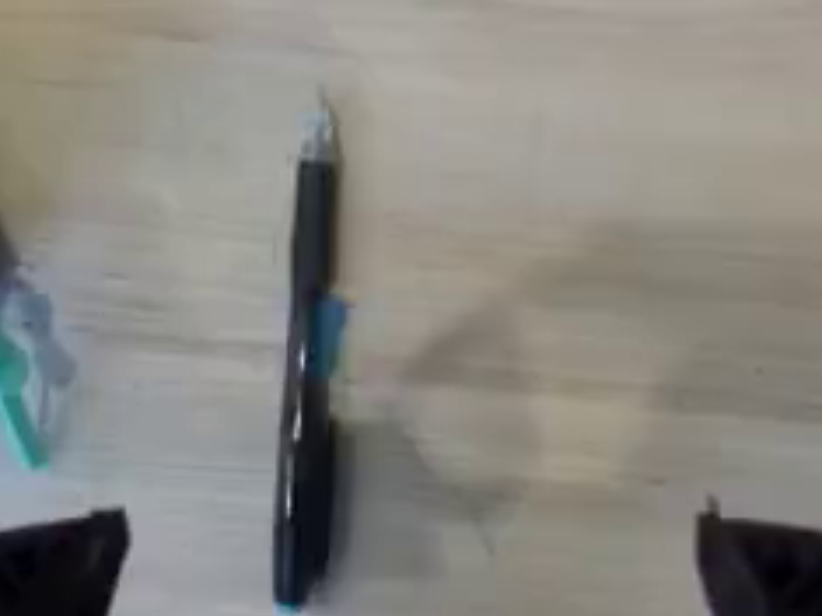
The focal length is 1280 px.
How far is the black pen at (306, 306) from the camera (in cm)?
37.1
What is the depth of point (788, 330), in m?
0.36
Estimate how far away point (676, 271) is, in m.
0.36
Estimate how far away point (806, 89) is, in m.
0.36
